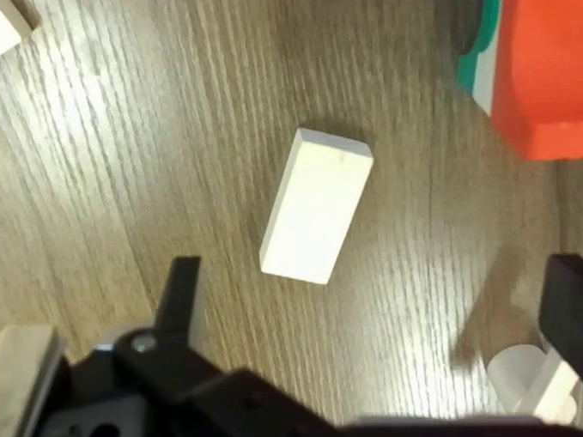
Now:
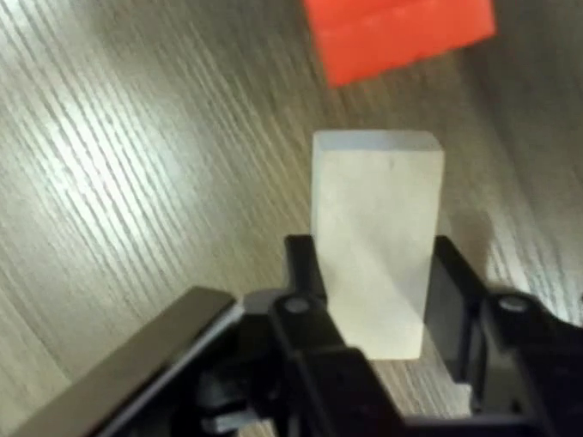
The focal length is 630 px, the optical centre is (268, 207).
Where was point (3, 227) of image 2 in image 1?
[142, 173]
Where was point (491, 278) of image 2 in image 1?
[512, 300]
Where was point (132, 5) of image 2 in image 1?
[312, 24]
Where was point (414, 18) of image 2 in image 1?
out of view
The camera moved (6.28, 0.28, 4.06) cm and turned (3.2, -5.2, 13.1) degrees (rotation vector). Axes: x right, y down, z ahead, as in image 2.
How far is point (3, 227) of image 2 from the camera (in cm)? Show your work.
Match in image 1: (142, 173)
Lens distortion: small
With the camera's turn undone = (142, 173) rotated by (-3.2, 5.2, -13.1) degrees = (200, 231)
Disparity in x = 200 − 3 = 197 px
Pixels from centre = 200 − 268 = -68 px
Depth = (focal length × move right − pixels from centre × move ahead) ÷ disparity = (630 × 6.28 − (-68) × 4.06) ÷ 197 = (3956.4 − (-276.08)) ÷ 197 = 4232.48 ÷ 197 = 21.5 cm
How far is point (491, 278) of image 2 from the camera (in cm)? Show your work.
Match in image 1: (512, 300)
Lens distortion: small
With the camera's turn undone = (512, 300) rotated by (-3.2, 5.2, -13.1) degrees = (602, 273)
Disparity in x = 602 − 491 = 111 px
Pixels from centre = 602 − 268 = 334 px
Depth = (focal length × move right − pixels from centre × move ahead) ÷ disparity = (630 × 6.28 − 334 × 4.06) ÷ 111 = (3956.4 − 1356.04) ÷ 111 = 2600.36 ÷ 111 = 23.4 cm
